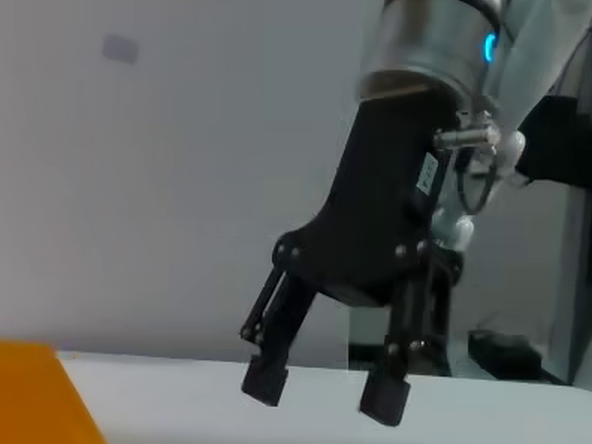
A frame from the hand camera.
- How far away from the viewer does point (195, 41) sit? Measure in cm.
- About 76.0 cm.
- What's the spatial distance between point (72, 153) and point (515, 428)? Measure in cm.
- About 42.6 cm.
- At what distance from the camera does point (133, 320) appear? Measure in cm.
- About 81.1 cm.
